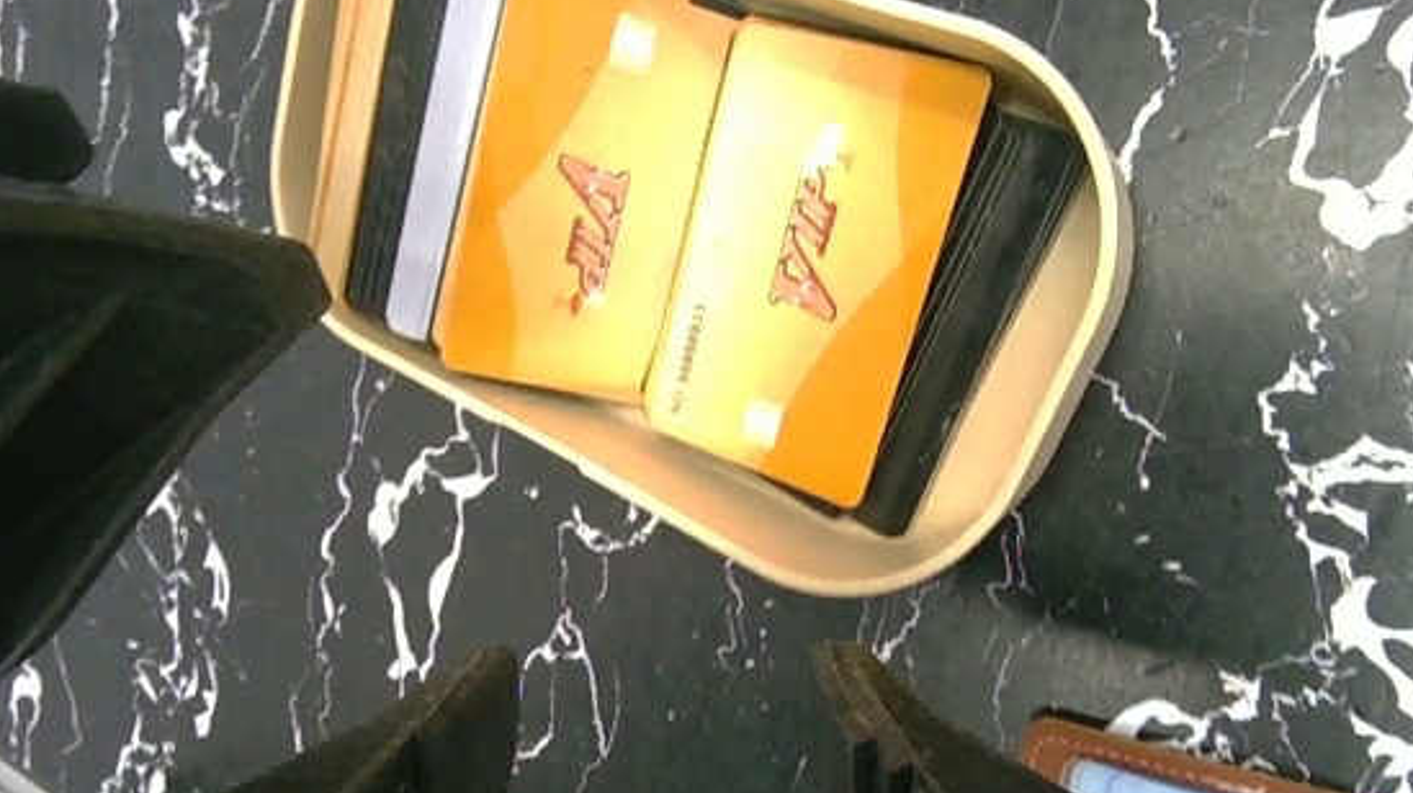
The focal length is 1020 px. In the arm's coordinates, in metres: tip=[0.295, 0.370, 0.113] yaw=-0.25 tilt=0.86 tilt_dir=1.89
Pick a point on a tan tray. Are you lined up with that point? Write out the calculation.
Tan tray: pixel (716, 503)
Where the gripper would land if it went straight down: (805, 591)
Gap right in the picture ~ -0.026 m
Gap up in the picture ~ 0.013 m
Picture right, in the arm's axes = (cos(yaw), sin(yaw)) = (cos(-0.25), sin(-0.25)) = (0.969, -0.247)
Picture up, in the arm's axes = (-sin(yaw), cos(yaw)) = (0.247, 0.969)
Move = gap right * picture right + gap up * picture up = -0.026 * (0.969, -0.247) + 0.013 * (0.247, 0.969) = (-0.022, 0.019) m
New position = tip + move = (0.295, 0.370) + (-0.022, 0.019) = (0.273, 0.389) m
Length of the move = sqrt((-0.022)**2 + 0.019**2) = 0.029 m
Lined up (within 0.02 m)? 0.029 >= 0.02, so no
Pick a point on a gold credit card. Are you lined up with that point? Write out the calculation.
Gold credit card: pixel (842, 137)
Where the gripper would land if it went straight down: (805, 591)
Gap right in the picture ~ -0.004 m
Gap up in the picture ~ 0.085 m
Picture right, in the arm's axes = (cos(yaw), sin(yaw)) = (cos(-0.25), sin(-0.25)) = (0.969, -0.247)
Picture up, in the arm's axes = (-sin(yaw), cos(yaw)) = (0.247, 0.969)
Move = gap right * picture right + gap up * picture up = -0.004 * (0.969, -0.247) + 0.085 * (0.247, 0.969) = (0.017, 0.083) m
New position = tip + move = (0.295, 0.370) + (0.017, 0.083) = (0.312, 0.453) m
Length of the move = sqrt(0.017**2 + 0.083**2) = 0.085 m
Lined up (within 0.02 m)? 0.085 >= 0.02, so no
